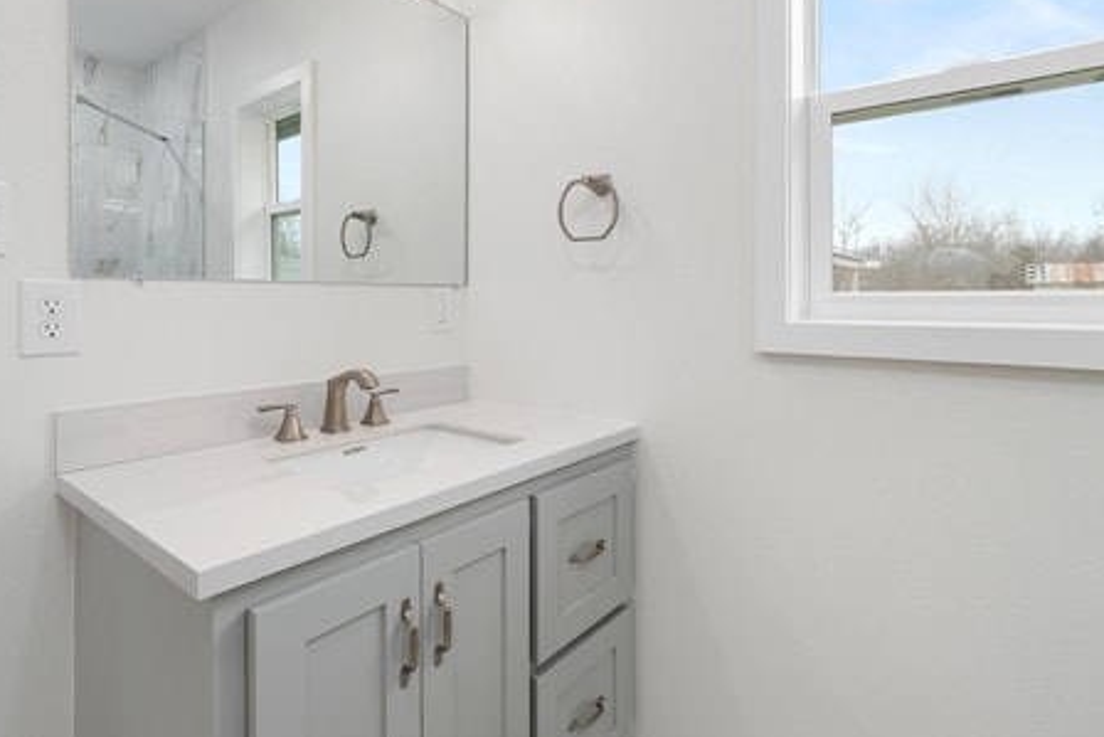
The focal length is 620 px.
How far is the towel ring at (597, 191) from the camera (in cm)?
144.7
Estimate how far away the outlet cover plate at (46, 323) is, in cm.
102.4
